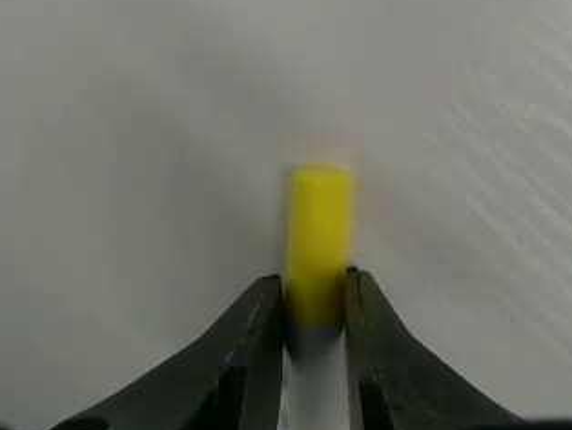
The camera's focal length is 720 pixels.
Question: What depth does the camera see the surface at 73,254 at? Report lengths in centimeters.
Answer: About 16 cm.

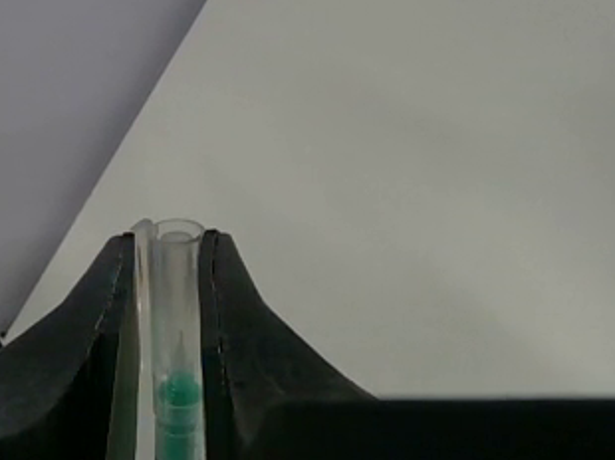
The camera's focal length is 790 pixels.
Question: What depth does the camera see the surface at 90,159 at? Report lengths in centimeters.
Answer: About 71 cm.

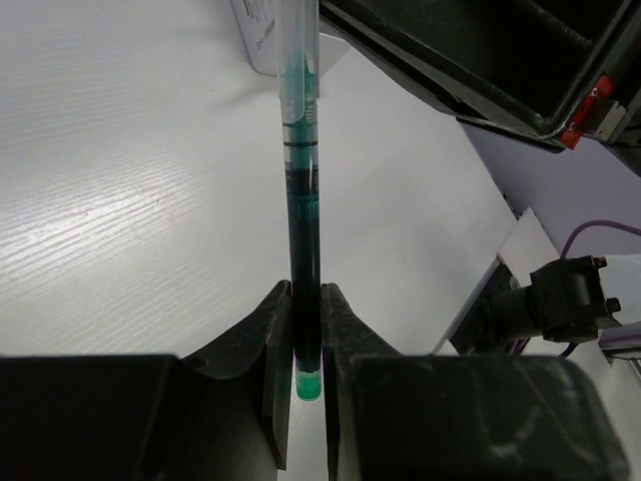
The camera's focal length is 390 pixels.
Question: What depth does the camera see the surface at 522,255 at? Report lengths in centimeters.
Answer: About 63 cm.

